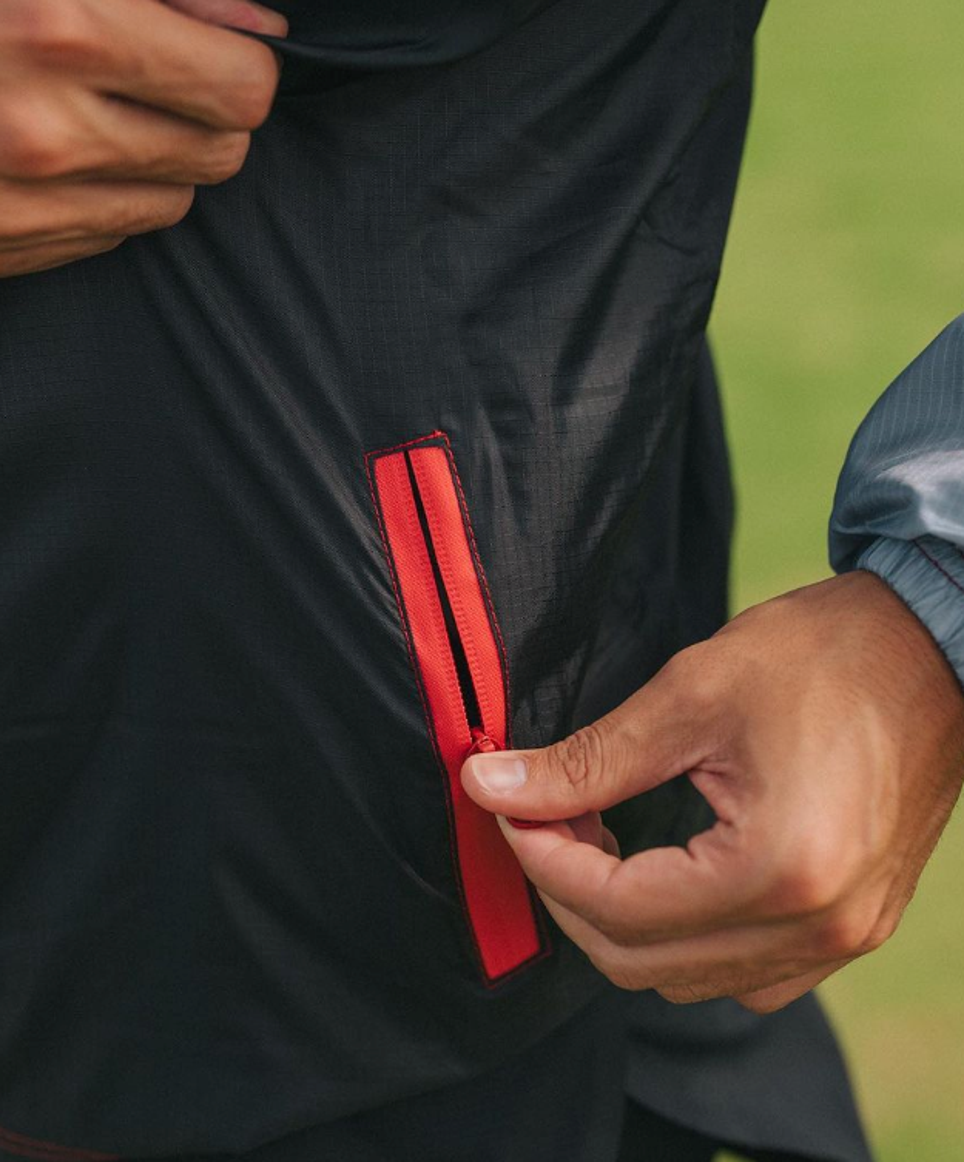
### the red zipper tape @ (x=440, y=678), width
1.0 inches

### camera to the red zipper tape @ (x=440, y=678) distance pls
24.6 inches

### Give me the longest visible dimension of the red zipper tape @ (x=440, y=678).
6.3 inches

